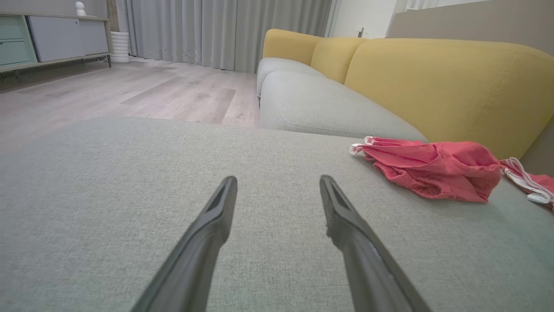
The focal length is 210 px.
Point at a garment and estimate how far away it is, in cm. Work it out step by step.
Position in the image: (428, 169)
Edge pixels: (425, 197), (429, 143)
Apparent size = √((429 - 425)² + (197 - 143)²) = 54 px
True size ≈ 7.5 cm
Depth = focal length × true size / apparent size = 210 × 7.5 / 54 = 29.2 cm
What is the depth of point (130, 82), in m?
2.003
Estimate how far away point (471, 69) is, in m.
0.657
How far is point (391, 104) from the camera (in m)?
1.038
